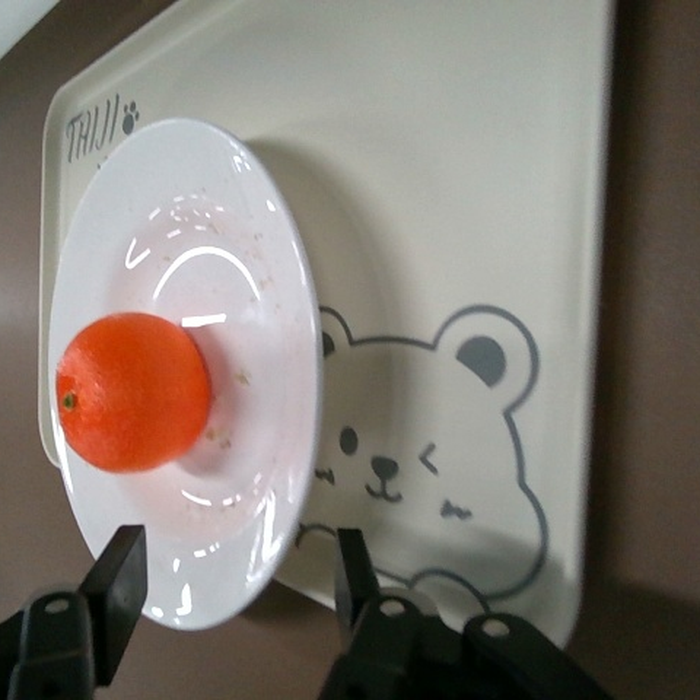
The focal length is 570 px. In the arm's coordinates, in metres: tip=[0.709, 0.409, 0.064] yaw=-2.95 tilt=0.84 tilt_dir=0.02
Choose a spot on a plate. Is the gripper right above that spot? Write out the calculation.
Plate: at (183, 234)
Where the gripper would land: (381, 514)
Gap right in the picture ~ -0.103 m
Gap up in the picture ~ 0.119 m
Picture right, in the arm's axes = (cos(yaw), sin(yaw)) = (cos(-2.95), sin(-2.95)) = (-0.982, -0.190)
Picture up, in the arm's axes = (-sin(yaw), cos(yaw)) = (0.190, -0.982)
Move = gap right * picture right + gap up * picture up = -0.103 * (-0.982, -0.190) + 0.119 * (0.190, -0.982) = (0.124, -0.097) m
Target = tip + move = (0.709, 0.409) + (0.124, -0.097) = (0.833, 0.312) m
Distance to move = sqrt(0.124**2 + (-0.097)**2) = 0.157 m
Lined up (within 0.02 m)? 0.157 >= 0.02, so no
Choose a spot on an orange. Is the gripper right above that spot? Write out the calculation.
Orange: at (131, 375)
Where the gripper would land: (381, 514)
Gap right in the picture ~ -0.088 m
Gap up in the picture ~ 0.052 m
Picture right, in the arm's axes = (cos(yaw), sin(yaw)) = (cos(-2.95), sin(-2.95)) = (-0.982, -0.190)
Picture up, in the arm's axes = (-sin(yaw), cos(yaw)) = (0.190, -0.982)
Move = gap right * picture right + gap up * picture up = -0.088 * (-0.982, -0.190) + 0.052 * (0.190, -0.982) = (0.096, -0.034) m
Target = tip + move = (0.709, 0.409) + (0.096, -0.034) = (0.805, 0.375) m
Distance to move = sqrt(0.096**2 + (-0.034)**2) = 0.102 m
Lined up (within 0.02 m)? 0.102 >= 0.02, so no
